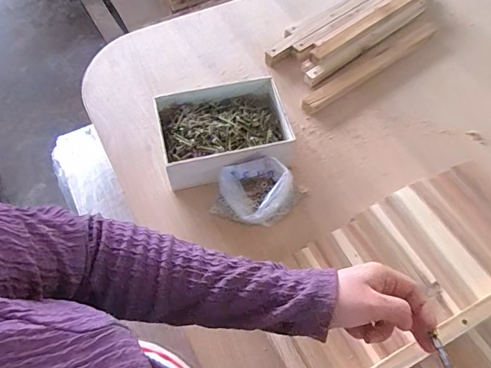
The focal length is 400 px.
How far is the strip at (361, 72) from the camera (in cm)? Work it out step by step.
Endpoints: (302, 110), (434, 23)
True size: about 29.8 cm
Size in the image = sqrt((434 - 302)^2 + (110 - 23)^2) = 158 px
Distance from the camera = focal length * true size / size in the image = 400 * 29.8 / 158 = 75.4 cm
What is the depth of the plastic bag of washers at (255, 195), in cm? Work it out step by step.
Endpoints: (219, 191), (298, 191)
True size: about 11.4 cm
Size in the image = 298 - 219 = 79 px
Distance from the camera = focal length * true size / size in the image = 400 * 11.4 / 79 = 57.7 cm
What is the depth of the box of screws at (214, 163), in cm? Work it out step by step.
Endpoints: (161, 147), (287, 117)
True size: about 20.4 cm
Size in the image = sqrt((287 - 161)^2 + (147 - 117)^2) = 130 px
Distance from the camera = focal length * true size / size in the image = 400 * 20.4 / 130 = 62.8 cm
